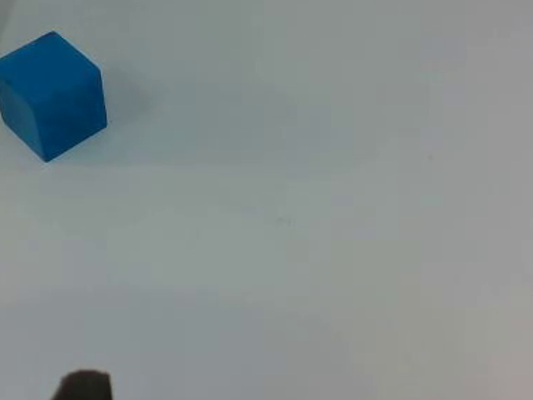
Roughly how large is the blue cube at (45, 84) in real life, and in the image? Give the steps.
True size ~ 6.7 cm
Edge pixels: (25, 45), (76, 143)
Apparent size = sqrt((76 - 25)**2 + (143 - 45)**2) = 110 px
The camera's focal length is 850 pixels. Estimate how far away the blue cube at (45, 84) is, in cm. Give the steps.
Distance from the camera = focal length * true size / apparent size = 850 * 6.7 / 110 = 51.8 cm
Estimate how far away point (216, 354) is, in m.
0.434
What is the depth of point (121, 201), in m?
0.504
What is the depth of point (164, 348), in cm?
43.8
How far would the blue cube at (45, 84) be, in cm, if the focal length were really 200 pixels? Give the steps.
Distance from the camera = focal length * true size / apparent size = 200 * 6.7 / 110 = 12.2 cm
